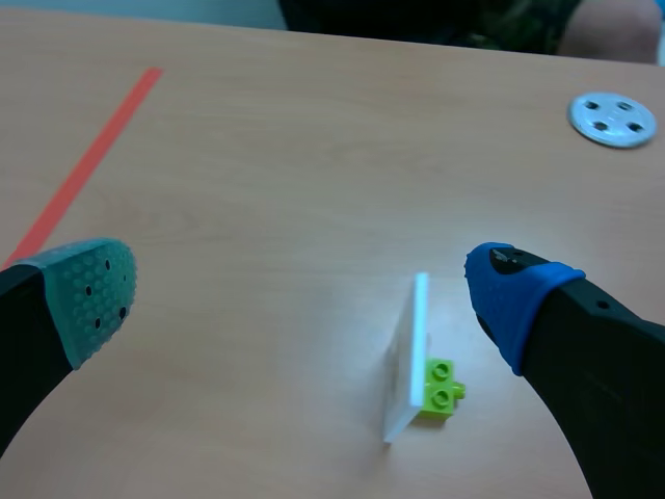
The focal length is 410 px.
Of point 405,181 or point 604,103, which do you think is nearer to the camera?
point 405,181

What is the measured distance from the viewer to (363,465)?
240 mm

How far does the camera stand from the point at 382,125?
1.308 feet

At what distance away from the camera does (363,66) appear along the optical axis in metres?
0.452

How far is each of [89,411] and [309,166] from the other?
25.0 cm

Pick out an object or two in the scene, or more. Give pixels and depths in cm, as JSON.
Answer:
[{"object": "green brick", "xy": [442, 388], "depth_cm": 24.8}]

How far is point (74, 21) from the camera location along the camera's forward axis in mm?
521

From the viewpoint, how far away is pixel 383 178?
1.187 feet

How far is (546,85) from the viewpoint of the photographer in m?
0.428

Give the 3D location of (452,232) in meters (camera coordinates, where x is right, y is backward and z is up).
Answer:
(0.092, -0.329, 0.012)

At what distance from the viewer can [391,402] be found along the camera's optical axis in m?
0.244

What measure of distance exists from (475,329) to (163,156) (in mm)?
314

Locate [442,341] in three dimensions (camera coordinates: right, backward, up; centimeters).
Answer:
(7.1, -28.0, -6.5)

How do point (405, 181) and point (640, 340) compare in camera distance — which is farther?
point (405, 181)

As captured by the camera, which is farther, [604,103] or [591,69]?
[591,69]

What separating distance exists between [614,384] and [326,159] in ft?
1.084

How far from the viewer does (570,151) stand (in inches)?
14.78

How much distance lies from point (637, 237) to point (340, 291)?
243mm
